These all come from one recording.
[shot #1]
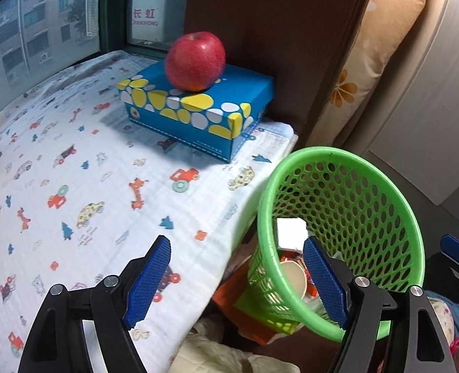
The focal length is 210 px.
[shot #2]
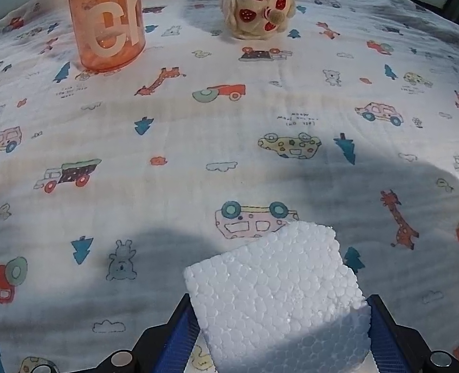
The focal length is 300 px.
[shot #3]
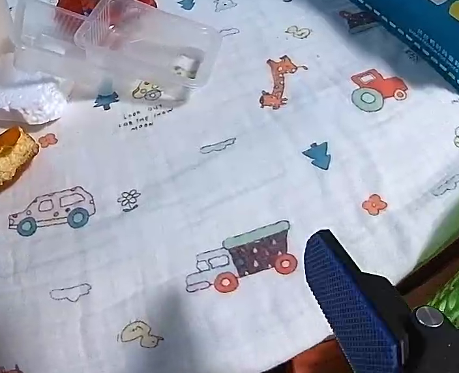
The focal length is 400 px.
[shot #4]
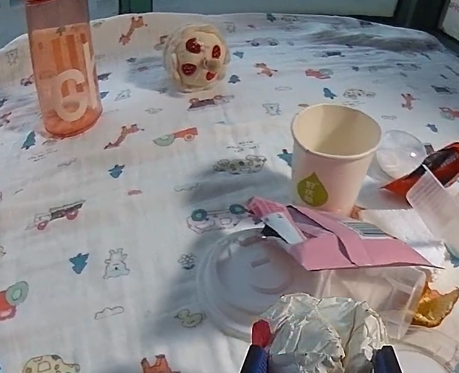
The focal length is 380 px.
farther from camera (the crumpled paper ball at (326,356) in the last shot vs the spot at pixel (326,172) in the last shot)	spot at pixel (326,172) in the last shot
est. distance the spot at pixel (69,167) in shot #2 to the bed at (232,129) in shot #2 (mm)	134
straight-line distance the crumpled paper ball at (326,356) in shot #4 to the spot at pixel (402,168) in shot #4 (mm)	303
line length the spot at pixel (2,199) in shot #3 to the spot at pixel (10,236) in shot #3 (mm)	28
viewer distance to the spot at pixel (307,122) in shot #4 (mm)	286
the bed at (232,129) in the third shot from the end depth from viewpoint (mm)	235
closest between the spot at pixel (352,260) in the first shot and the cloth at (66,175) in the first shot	cloth at (66,175) in the first shot
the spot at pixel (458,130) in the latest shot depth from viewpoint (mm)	439
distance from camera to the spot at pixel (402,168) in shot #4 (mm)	364
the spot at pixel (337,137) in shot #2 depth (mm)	238
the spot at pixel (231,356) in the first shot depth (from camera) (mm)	317
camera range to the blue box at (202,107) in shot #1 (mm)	249
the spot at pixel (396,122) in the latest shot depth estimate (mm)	441
